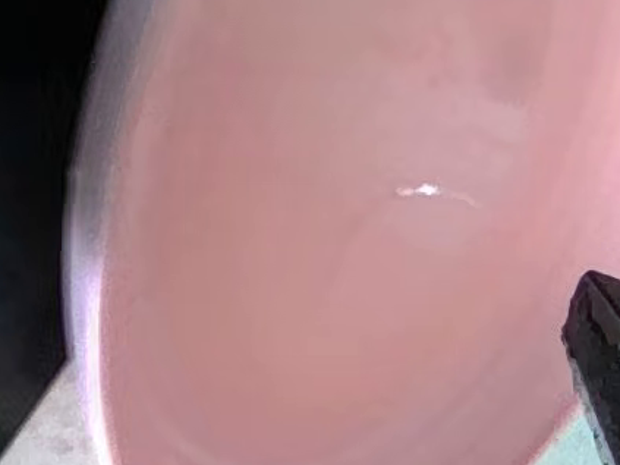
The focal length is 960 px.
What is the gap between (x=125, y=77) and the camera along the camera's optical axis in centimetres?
13.1

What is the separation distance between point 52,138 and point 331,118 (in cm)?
6.3

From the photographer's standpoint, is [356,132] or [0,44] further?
[356,132]

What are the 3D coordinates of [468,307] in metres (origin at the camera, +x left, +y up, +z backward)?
(-0.039, -0.020, -0.256)

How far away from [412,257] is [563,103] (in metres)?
0.056

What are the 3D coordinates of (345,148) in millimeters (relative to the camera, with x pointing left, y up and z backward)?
(-6, 17, -201)

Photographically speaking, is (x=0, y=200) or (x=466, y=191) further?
(x=466, y=191)

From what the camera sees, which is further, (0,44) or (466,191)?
(466,191)

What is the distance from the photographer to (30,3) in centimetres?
14.2

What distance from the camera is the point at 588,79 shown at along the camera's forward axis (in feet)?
0.830

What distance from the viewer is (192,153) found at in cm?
16.8

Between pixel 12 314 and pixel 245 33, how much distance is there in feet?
0.207

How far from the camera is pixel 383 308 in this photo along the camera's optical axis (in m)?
0.230

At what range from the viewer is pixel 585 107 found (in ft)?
0.842

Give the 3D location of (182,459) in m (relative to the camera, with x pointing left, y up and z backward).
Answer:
(0.025, -0.045, -0.187)

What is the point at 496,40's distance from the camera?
0.226 meters

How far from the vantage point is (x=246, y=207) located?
184 mm

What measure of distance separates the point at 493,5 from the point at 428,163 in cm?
3.6

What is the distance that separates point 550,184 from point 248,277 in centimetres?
10.1

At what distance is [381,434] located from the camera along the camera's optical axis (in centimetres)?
24.8
